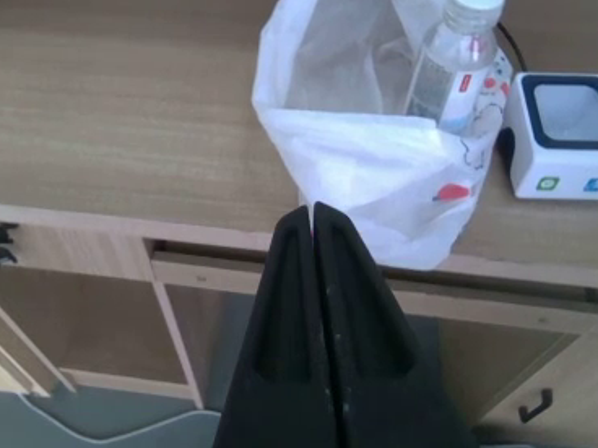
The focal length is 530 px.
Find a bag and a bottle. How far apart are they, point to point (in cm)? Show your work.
Bag: pixel (394, 171), depth ≈ 42.5 cm
Bottle: pixel (459, 49), depth ≈ 39.4 cm
Gap in the image plane ≈ 9.6 cm
Depth gap = 42.5 − 39.4 = 3.1 cm
Total distance = √(gap in the image plane² + depth gap²) = √(9.6² + 3.1²) = 10.1 cm
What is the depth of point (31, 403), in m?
1.081
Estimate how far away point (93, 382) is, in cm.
106.3
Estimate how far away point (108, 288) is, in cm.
110.1
